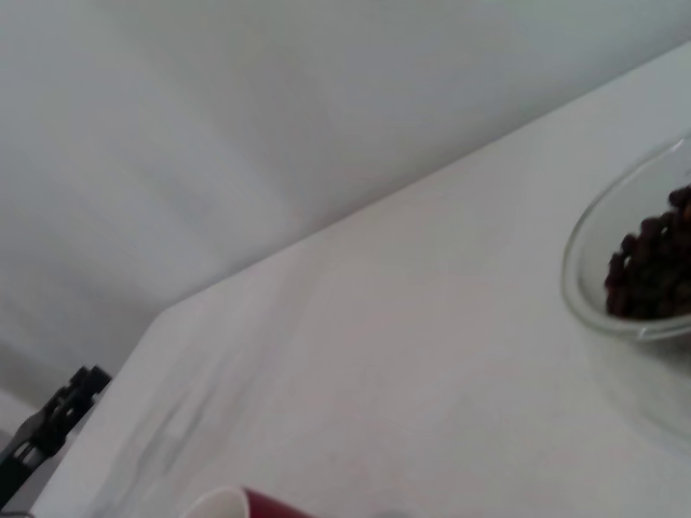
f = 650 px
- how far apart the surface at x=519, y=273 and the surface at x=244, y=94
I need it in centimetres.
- Around 31.9 centimetres.
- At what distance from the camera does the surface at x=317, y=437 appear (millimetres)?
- 430 millimetres from the camera.
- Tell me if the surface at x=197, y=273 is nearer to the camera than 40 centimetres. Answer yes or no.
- No.
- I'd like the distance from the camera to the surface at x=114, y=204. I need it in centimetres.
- That's 75.5 centimetres.
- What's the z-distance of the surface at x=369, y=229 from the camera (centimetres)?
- The camera is 58.6 centimetres from the surface at x=369, y=229.
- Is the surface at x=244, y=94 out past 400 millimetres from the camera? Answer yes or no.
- Yes.
